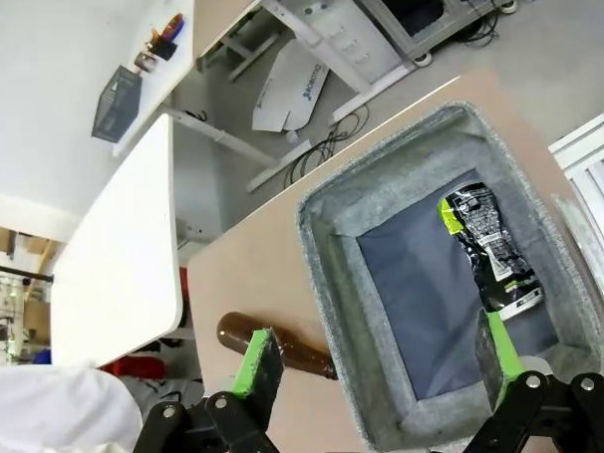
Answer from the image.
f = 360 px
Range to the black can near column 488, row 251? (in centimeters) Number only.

29.0

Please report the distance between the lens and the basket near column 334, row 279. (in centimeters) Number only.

39.0

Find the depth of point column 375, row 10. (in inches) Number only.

47.8

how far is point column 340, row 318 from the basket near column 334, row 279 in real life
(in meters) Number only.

0.048

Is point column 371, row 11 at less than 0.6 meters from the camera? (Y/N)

N

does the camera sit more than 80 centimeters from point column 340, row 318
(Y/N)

N

